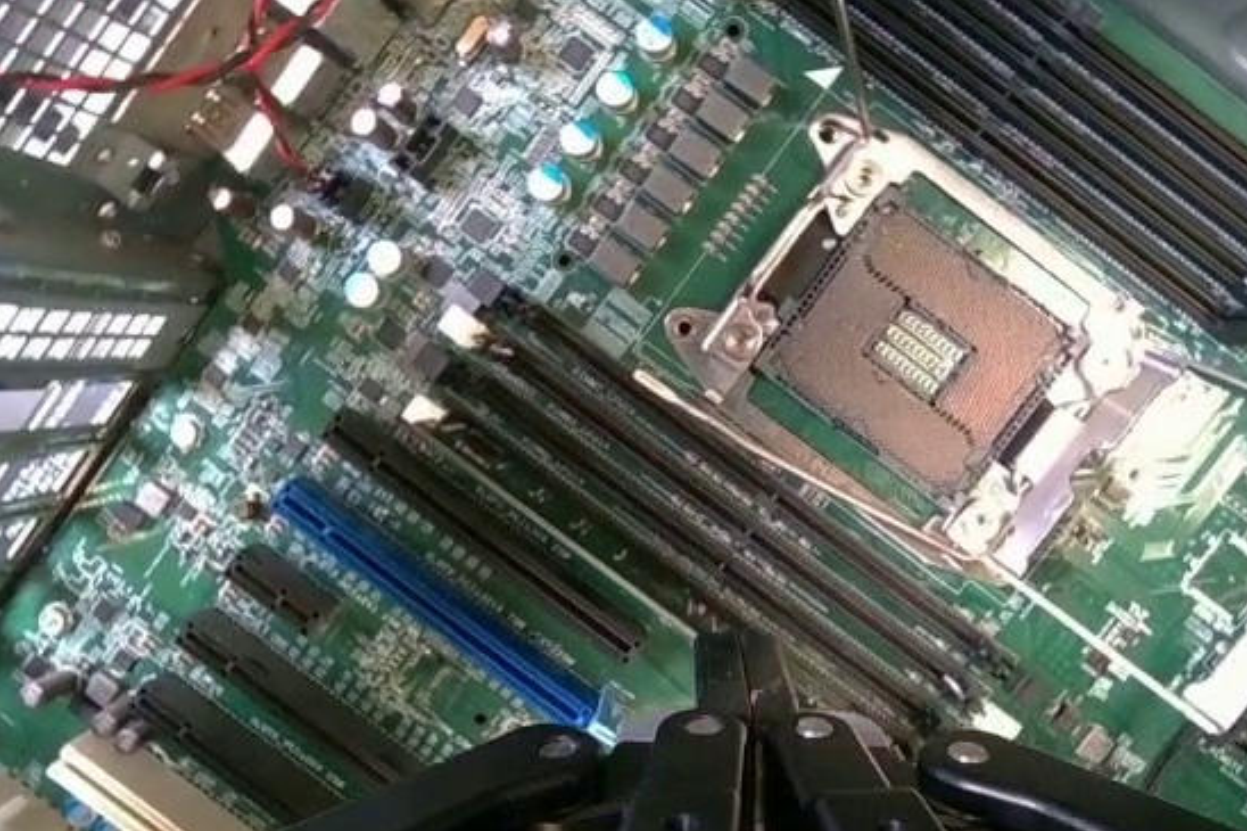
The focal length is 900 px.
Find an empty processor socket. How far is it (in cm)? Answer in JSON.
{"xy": [925, 342], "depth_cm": 21.0}
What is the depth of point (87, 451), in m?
0.213
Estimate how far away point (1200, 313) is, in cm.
20.3
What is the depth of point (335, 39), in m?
0.193
